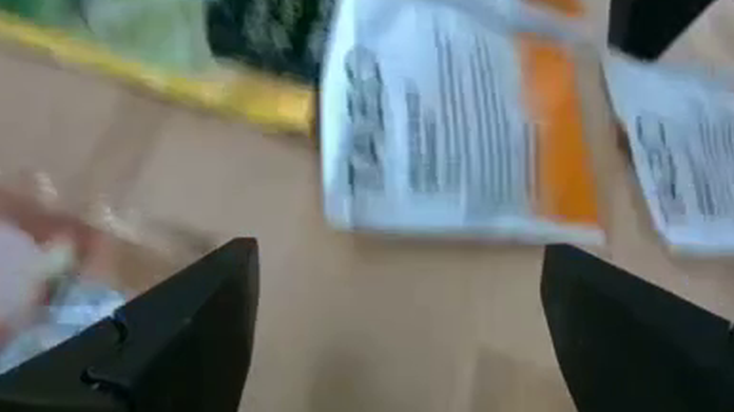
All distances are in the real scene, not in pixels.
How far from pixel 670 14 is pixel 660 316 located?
0.272 feet

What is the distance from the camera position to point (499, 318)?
0.493ft

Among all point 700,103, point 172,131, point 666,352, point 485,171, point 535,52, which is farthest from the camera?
point 700,103

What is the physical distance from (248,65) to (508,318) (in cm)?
8.6

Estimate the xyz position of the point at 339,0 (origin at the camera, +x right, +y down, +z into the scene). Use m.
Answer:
(-0.007, -0.052, 0.153)

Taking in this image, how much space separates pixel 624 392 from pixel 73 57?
11.7cm

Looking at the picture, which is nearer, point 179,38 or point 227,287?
point 227,287

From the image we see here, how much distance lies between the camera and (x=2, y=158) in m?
0.114

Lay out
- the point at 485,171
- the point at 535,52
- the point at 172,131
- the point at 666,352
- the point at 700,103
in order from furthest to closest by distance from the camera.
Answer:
the point at 700,103, the point at 535,52, the point at 485,171, the point at 172,131, the point at 666,352

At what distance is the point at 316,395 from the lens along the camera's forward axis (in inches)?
4.97

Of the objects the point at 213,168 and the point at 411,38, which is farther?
the point at 411,38

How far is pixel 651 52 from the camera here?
0.451 ft

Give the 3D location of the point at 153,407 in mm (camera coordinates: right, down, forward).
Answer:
(-22, 20, 63)

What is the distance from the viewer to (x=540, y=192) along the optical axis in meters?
0.165

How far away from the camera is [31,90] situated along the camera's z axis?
0.120 meters

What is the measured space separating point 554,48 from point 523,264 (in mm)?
71

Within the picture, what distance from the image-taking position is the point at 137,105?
0.420ft

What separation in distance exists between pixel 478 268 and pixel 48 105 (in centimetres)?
10.2

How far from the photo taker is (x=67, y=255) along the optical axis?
112mm

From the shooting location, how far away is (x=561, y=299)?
101 mm

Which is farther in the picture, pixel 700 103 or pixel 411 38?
pixel 700 103

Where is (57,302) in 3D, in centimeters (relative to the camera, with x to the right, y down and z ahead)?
(-5.4, 1.7, 10.8)

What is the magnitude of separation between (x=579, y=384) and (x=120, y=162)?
94 mm
